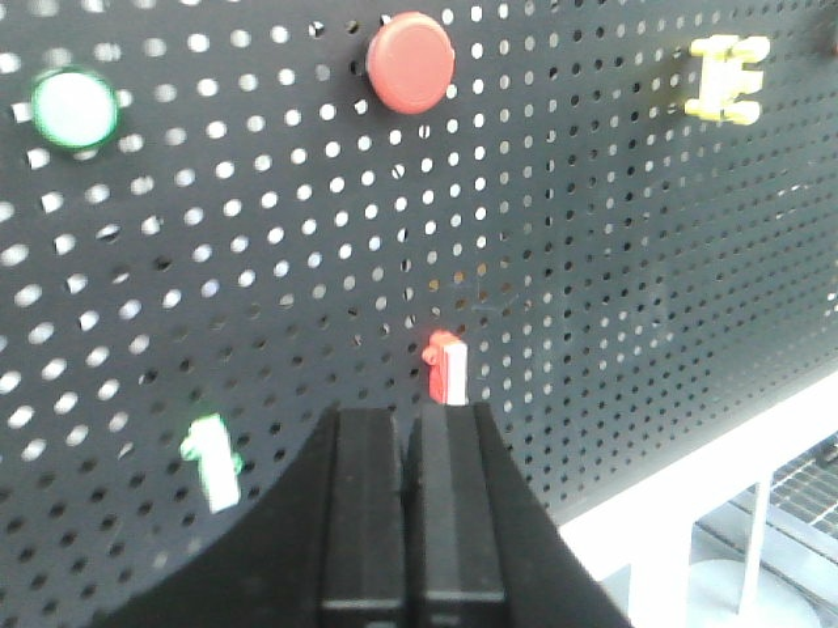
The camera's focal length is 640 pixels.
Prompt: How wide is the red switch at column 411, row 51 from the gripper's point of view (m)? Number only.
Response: 0.038

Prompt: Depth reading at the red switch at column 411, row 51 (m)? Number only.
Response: 0.255

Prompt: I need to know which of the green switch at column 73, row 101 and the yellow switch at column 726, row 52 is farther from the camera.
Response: yellow switch

